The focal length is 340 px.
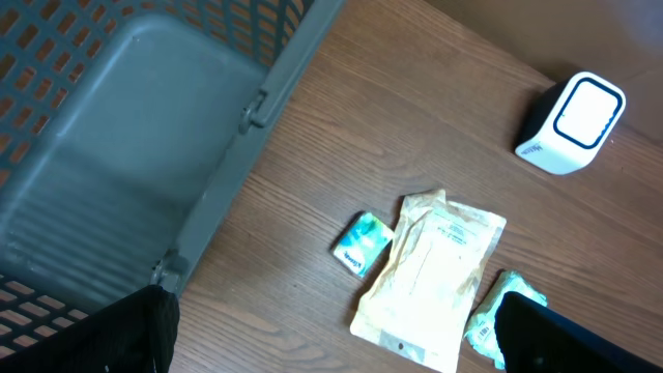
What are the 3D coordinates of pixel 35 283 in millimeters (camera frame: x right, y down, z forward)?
(-335, 108, 375)

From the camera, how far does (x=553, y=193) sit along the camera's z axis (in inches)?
20.54

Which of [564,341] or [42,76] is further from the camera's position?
[42,76]

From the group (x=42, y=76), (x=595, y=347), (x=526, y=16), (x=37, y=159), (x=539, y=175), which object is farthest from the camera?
(x=539, y=175)

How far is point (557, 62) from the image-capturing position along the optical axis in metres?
0.517

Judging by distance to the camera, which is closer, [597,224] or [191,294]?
[191,294]

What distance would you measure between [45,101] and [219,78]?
189mm

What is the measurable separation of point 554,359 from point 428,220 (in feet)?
1.258

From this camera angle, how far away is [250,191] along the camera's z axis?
1.497 feet

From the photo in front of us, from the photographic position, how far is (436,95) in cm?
51.5

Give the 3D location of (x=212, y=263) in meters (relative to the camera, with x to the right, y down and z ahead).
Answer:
(-0.156, 0.099, 0.437)

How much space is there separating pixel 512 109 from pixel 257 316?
49.1 cm

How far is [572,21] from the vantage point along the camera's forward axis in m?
0.450

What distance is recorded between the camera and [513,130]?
526mm

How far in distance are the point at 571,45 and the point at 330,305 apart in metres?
0.503

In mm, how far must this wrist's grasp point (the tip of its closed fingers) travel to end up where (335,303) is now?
377

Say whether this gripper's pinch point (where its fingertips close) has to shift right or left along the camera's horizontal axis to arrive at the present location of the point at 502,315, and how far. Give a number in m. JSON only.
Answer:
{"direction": "right", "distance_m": 0.049}

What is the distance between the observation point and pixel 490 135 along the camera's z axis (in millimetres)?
519

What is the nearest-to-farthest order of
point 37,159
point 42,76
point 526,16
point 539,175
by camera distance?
point 42,76
point 37,159
point 526,16
point 539,175

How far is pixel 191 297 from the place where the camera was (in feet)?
1.406

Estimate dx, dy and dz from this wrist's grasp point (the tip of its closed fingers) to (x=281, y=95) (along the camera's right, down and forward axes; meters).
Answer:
(-0.028, -0.085, 0.091)

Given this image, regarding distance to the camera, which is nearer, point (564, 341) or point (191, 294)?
point (564, 341)

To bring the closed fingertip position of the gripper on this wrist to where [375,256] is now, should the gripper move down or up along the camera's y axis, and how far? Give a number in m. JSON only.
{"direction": "down", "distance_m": 0.056}

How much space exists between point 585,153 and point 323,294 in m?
0.413

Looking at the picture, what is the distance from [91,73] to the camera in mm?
404

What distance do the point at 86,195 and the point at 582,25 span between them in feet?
2.207

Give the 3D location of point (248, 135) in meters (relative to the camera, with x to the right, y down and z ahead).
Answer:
(-0.048, -0.030, 0.191)
